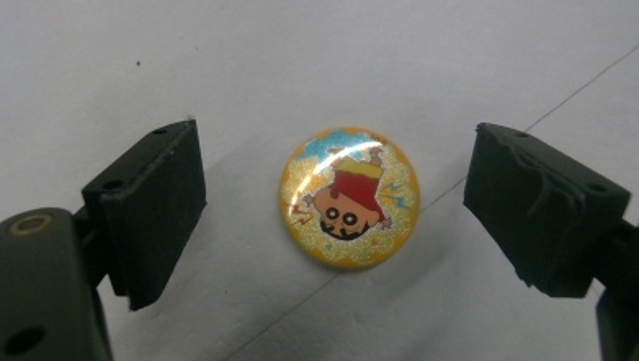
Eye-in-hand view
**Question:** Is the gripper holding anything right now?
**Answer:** No, nothing

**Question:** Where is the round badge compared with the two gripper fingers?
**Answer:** Between them, on the white surface

**Question:** What depth does the camera see the surface at (381, 154) at?
**Answer:** 10.9 centimetres.

**Question:** Along the viewing direction, how far away is the round cartoon badge seen at (350, 198)?
**Answer:** 10.6 centimetres.

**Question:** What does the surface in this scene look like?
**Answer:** It is a plain, whitish surface with a thin dark line running diagonally across it.

**Question:** Estimate the real-world distance between the surface at (41, 10) and the round cartoon badge seen at (350, 198).
**Answer:** 12.2 centimetres.

